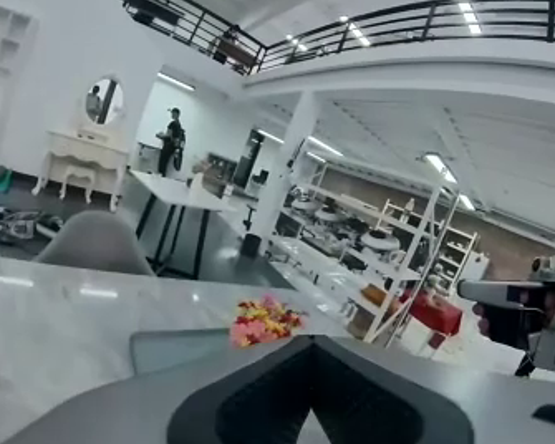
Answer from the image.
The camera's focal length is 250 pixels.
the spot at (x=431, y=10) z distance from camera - 1.96m
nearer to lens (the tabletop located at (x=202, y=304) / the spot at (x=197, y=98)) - the tabletop located at (x=202, y=304)
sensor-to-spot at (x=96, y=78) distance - 2.50m
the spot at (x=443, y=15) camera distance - 1.95m
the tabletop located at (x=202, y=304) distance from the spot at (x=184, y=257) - 2.02m
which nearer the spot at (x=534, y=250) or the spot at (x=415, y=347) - the spot at (x=415, y=347)
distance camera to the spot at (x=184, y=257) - 2.57m
